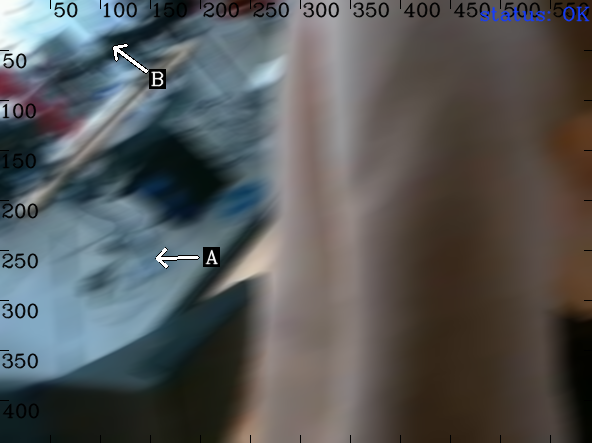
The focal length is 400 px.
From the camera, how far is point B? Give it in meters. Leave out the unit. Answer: 2.55
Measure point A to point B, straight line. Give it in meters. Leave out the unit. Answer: 1.35
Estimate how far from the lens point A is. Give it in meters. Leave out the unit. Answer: 2.74
